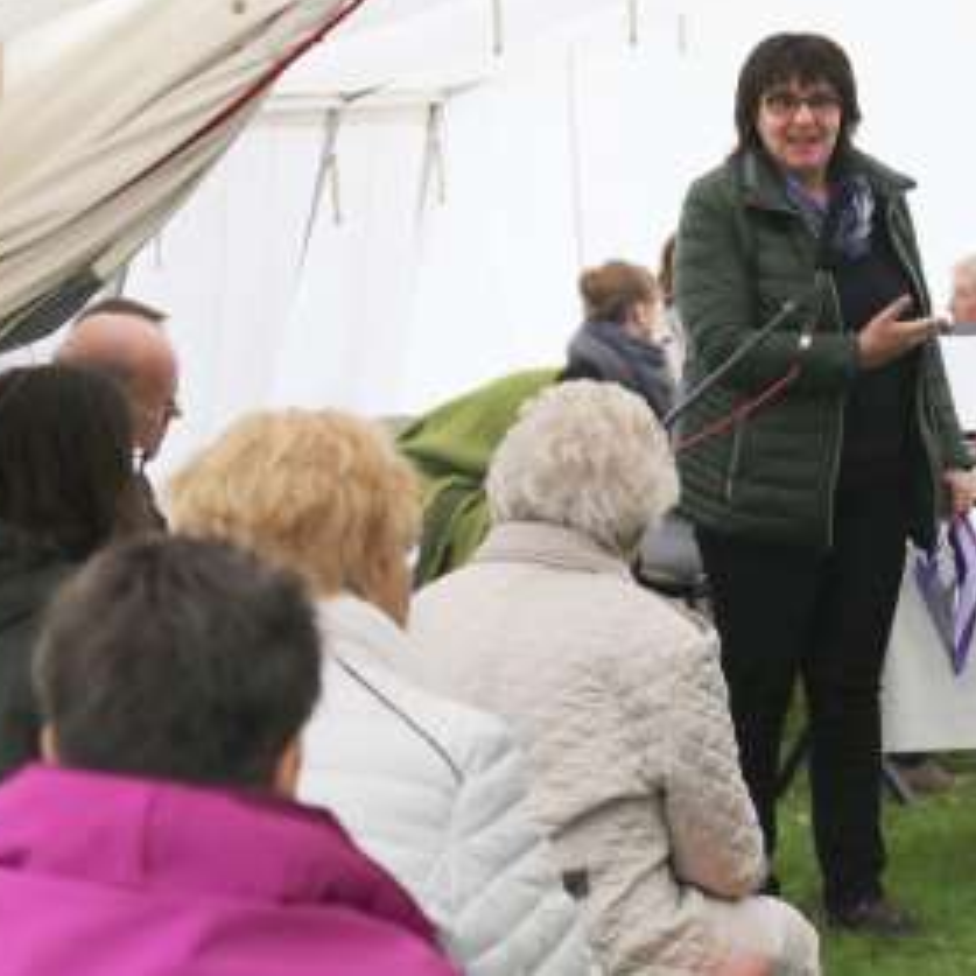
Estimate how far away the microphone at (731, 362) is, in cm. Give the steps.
Edge pixels: (665, 419), (791, 299)
Actual span across the view ≈ 30.7 cm
Span in pixels = √((791 - 665)² + (419 - 299)²) = 174 px
Focal length ≈ 2970 px
Depth = focal length × actual span / span in pixels = 2970 × 30.7 / 174 = 524.0 cm
